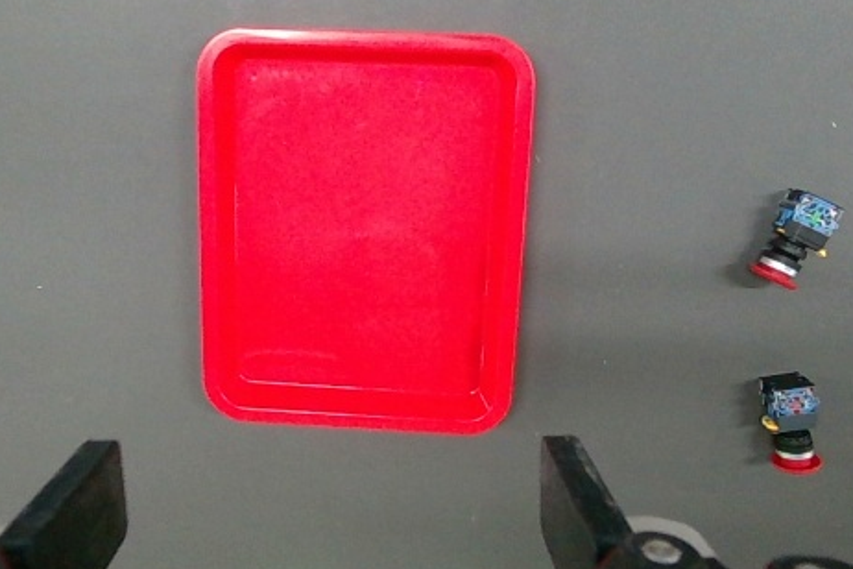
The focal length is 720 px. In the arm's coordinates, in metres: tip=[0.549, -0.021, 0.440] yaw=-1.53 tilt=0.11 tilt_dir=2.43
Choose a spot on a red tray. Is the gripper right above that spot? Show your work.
Red tray: at (364, 156)
Spot straight below the gripper: (407, 200)
Offset right in the picture ≈ -0.034 m
Offset up in the picture ≈ 0.038 m
Picture right, in the arm's axes = (cos(yaw), sin(yaw)) = (cos(-1.53), sin(-1.53)) = (0.041, -0.999)
Picture up, in the arm's axes = (-sin(yaw), cos(yaw)) = (0.999, 0.041)
Move = offset right × picture right + offset up × picture up = -0.034 × (0.041, -0.999) + 0.038 × (0.999, 0.041) = (0.037, 0.036) m
New position = tip + move = (0.549, -0.021) + (0.037, 0.036) = (0.586, 0.015) m
Length of the move = √(0.037² + 0.036²) = 0.052 m
Lined up (within 0.02 m)? 0.052 ≥ 0.02, so no
